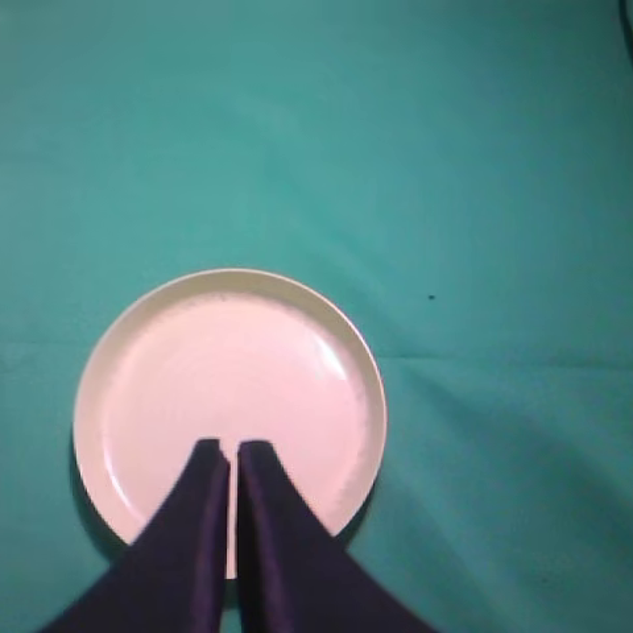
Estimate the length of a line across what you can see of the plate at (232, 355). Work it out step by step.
Physical size ≈ 18.9 cm
Edge pixels: (82, 480), (373, 356)
Size in pixels = √((373 - 82)² + (480 - 356)²) = 316 px
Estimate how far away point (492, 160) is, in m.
0.49
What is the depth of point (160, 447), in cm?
40.3
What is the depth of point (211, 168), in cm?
51.8
